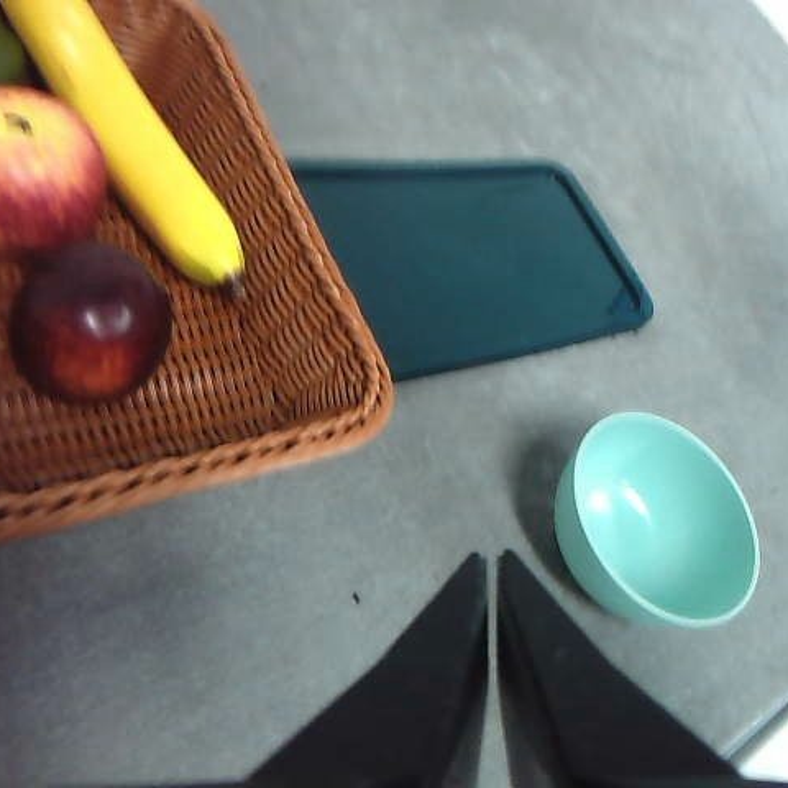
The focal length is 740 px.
Query: which one closer to camera, the plum or the yellow banana?
A: the plum B: the yellow banana
Result: A
Query: Let's figure out how wide the plum is.
A: 63 mm B: 35 mm C: 115 mm D: 208 mm
Result: A
Query: Estimate, in the real 3D scene, the distance from the plum at pixel (91, 322) to the brown wicker basket at pixel (301, 371).
A: 99 mm B: 213 mm C: 146 mm D: 68 mm
Result: A
Query: Quick one: depth of the brown wicker basket?
A: 165 mm B: 111 mm C: 246 mm D: 366 mm
Result: D
